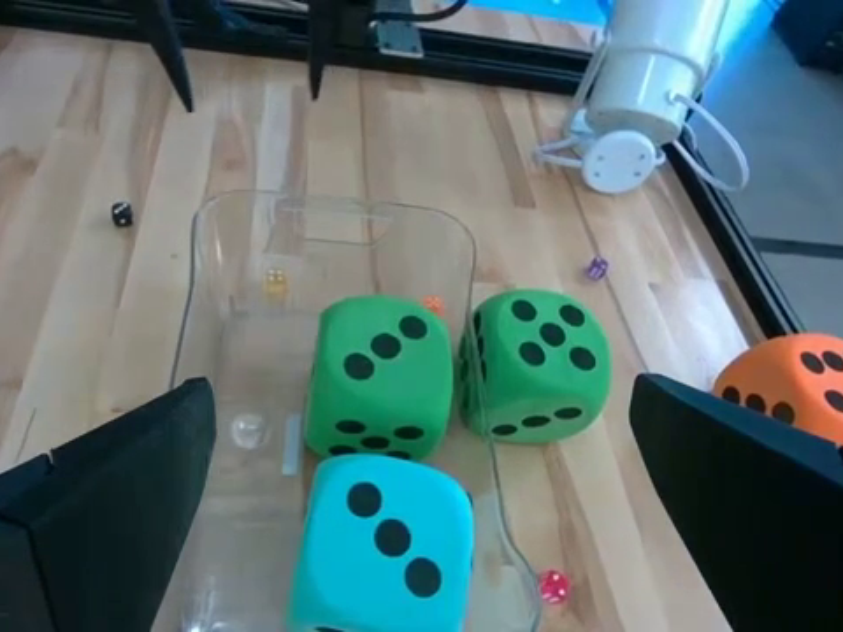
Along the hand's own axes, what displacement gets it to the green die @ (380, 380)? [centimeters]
left 1.3 centimetres, down 8.5 centimetres and forward 18.2 centimetres
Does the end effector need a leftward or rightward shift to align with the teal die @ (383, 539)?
left
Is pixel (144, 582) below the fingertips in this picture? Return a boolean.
true
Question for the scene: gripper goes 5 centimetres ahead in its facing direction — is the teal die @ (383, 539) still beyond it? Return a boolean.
true
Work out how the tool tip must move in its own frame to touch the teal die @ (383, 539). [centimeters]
left 1.1 centimetres, down 13.2 centimetres and forward 11.3 centimetres
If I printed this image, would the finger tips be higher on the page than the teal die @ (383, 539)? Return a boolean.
true
